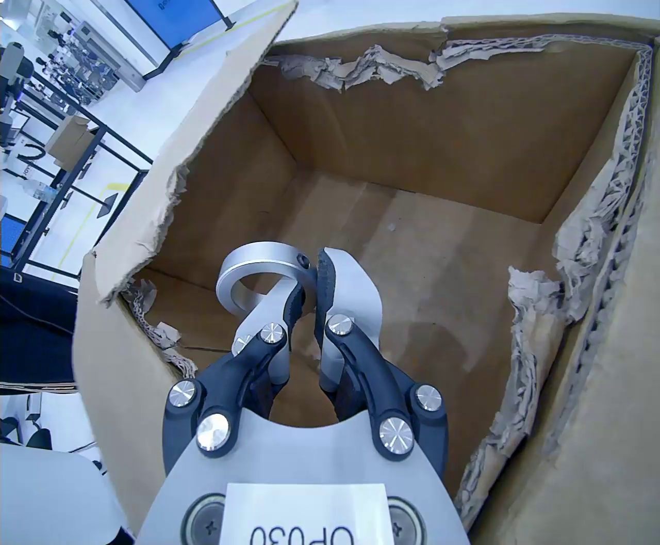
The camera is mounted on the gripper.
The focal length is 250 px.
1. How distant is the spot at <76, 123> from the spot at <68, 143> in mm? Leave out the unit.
97
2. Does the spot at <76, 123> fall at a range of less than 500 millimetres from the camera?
No.
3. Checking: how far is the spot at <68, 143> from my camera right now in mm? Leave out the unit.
1004
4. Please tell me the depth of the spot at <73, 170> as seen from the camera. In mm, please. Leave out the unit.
1030
